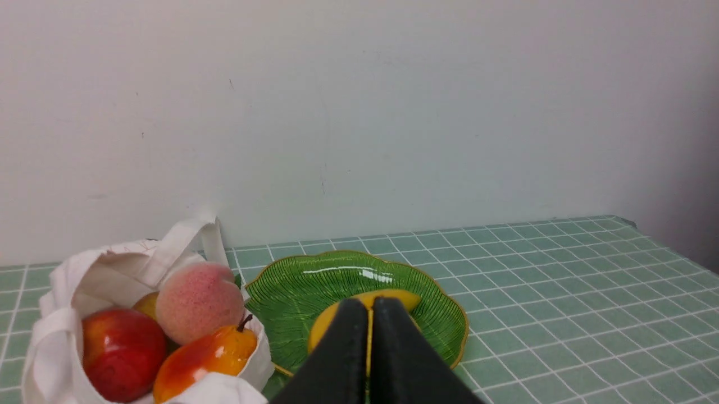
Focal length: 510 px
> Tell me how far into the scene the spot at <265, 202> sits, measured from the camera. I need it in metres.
0.701 metres
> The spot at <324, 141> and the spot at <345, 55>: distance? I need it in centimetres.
11.8 centimetres
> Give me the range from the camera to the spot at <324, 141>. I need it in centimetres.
69.1 centimetres
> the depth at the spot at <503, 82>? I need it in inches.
29.9 inches
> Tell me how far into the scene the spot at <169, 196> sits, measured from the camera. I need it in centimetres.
64.1 centimetres
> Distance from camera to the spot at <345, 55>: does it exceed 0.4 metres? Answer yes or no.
yes
